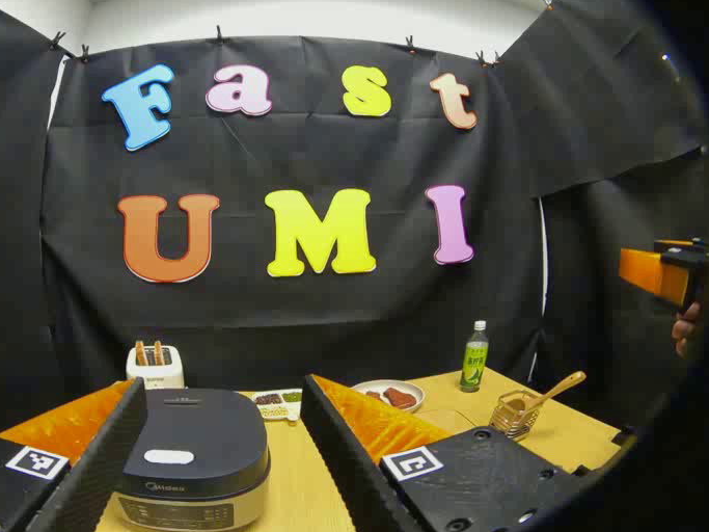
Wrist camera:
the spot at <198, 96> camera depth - 87 cm
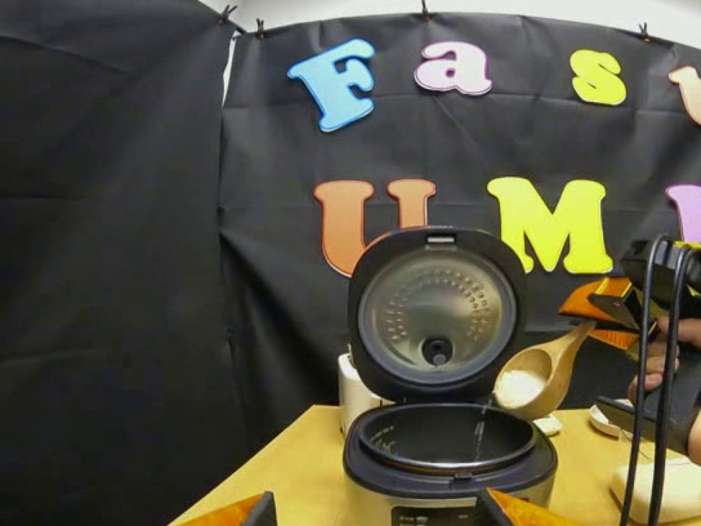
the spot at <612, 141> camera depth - 100 cm
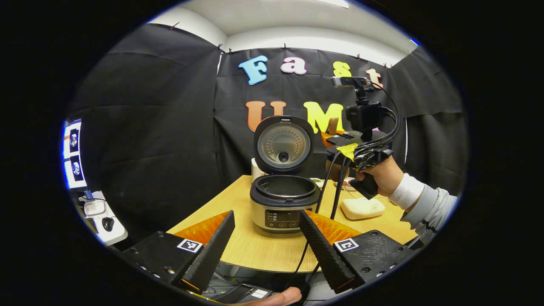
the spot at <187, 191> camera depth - 81 cm
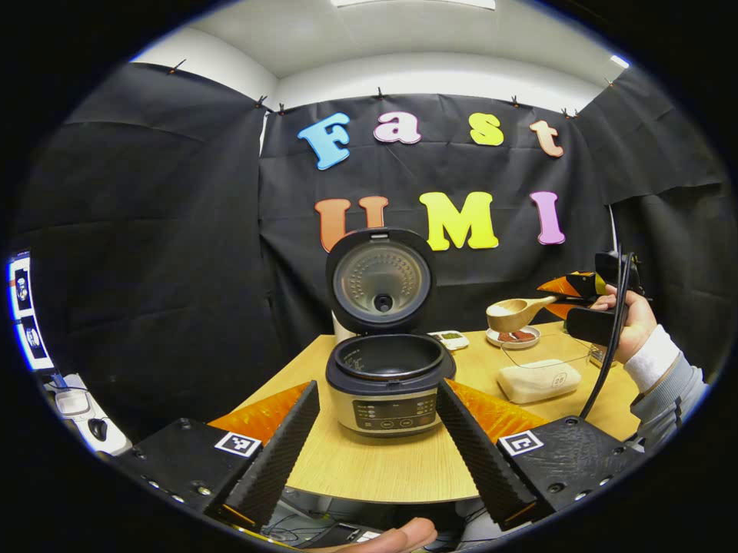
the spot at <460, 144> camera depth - 96 cm
